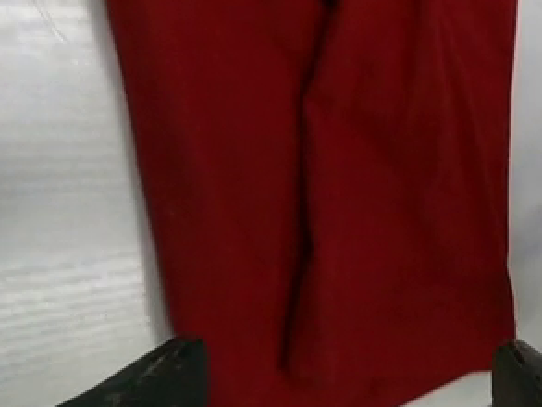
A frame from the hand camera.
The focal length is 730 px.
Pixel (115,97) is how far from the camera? 22 centimetres
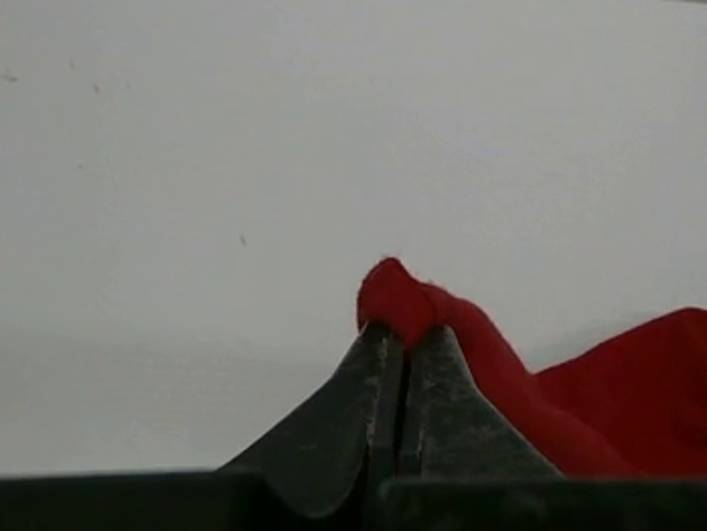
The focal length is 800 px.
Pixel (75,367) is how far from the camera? 44 centimetres
